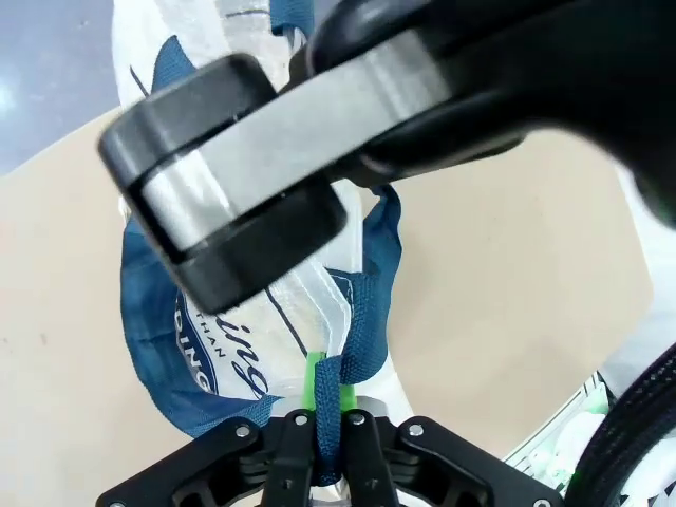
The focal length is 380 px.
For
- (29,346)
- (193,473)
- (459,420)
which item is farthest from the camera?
(459,420)

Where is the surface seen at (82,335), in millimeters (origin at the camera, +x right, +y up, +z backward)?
(-276, -65, -331)

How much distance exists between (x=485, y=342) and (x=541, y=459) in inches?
16.63

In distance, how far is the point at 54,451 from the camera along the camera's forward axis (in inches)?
12.30

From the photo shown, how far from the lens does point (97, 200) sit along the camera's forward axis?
1.112 feet

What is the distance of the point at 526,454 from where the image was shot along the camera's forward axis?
63.5 centimetres

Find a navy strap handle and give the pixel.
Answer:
(365, 316)

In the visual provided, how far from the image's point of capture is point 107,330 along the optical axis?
33.9 cm

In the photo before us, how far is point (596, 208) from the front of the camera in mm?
494

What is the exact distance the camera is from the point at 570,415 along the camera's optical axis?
65.9cm

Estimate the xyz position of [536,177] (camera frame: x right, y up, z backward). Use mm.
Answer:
(259, 129, -463)

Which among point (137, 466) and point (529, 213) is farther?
point (529, 213)

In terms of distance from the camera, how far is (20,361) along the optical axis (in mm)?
309

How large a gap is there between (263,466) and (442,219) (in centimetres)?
37.2

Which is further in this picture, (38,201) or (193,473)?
(38,201)

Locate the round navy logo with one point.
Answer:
(194, 354)

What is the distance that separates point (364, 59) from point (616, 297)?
628 millimetres

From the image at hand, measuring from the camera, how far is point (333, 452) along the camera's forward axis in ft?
0.334

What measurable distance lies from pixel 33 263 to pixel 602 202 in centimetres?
77.4
